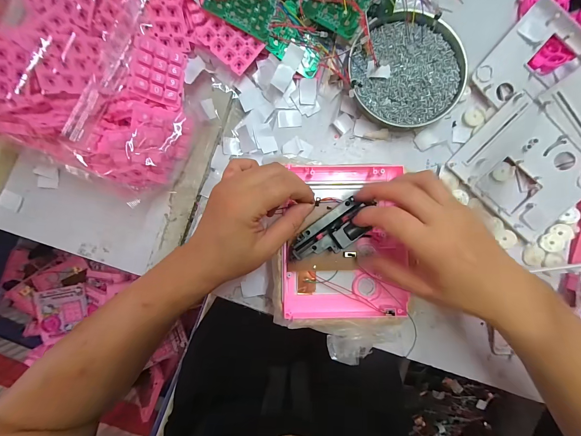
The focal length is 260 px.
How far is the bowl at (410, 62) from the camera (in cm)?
31.2
